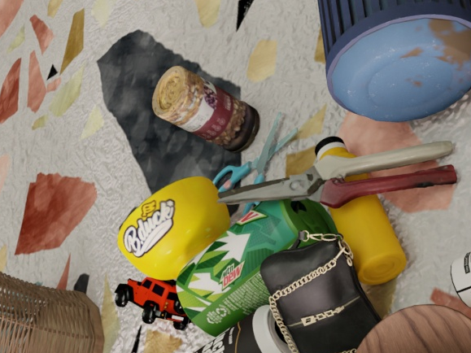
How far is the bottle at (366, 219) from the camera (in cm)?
64.4
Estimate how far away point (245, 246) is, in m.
0.64
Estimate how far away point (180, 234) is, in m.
0.73
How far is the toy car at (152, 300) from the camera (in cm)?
80.8
